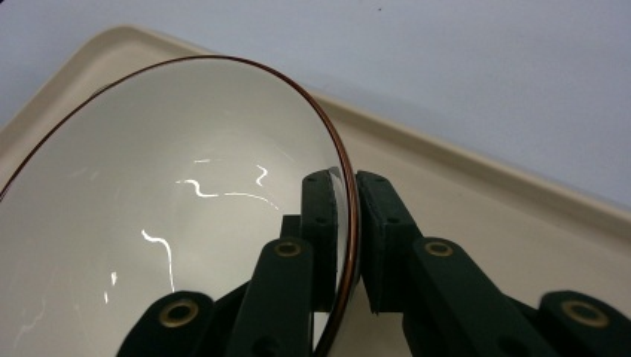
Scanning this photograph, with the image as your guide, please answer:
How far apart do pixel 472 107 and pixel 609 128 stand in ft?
0.159

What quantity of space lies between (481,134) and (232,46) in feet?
0.487

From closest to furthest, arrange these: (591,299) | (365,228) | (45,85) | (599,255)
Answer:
(591,299) < (365,228) < (599,255) < (45,85)

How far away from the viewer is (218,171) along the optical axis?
136 millimetres

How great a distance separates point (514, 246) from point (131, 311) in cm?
14.7

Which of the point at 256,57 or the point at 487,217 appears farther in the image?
the point at 256,57

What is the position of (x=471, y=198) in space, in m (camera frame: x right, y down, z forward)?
(0.060, 0.007, 0.122)

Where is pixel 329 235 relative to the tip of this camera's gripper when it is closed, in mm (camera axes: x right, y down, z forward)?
(-5, 5, -38)

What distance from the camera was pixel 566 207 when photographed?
0.358 ft

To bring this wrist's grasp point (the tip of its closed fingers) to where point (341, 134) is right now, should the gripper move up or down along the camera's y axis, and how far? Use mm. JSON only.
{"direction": "up", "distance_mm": 29}

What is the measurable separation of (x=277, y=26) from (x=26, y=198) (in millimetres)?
151

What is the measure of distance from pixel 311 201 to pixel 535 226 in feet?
0.277

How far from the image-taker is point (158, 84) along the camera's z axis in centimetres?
11.2

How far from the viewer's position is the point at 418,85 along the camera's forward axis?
152mm

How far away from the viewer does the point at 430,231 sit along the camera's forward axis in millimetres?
122

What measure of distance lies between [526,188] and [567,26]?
88 mm

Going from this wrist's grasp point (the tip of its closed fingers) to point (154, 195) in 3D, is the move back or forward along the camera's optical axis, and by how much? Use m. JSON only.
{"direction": "forward", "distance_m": 0.024}

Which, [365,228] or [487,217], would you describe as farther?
[487,217]

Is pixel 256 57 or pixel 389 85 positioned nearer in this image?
pixel 389 85

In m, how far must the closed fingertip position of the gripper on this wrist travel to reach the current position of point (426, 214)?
0.037

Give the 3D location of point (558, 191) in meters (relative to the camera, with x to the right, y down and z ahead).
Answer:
(0.084, 0.004, 0.110)

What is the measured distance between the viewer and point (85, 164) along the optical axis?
0.369 feet

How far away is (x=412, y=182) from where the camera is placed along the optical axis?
131mm

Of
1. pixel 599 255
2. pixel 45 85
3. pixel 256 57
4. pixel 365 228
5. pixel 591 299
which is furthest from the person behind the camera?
pixel 45 85

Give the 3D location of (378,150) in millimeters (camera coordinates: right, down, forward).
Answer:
(28, -12, 140)

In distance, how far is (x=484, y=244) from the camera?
11.5 cm

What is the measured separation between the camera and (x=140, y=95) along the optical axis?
0.113 meters
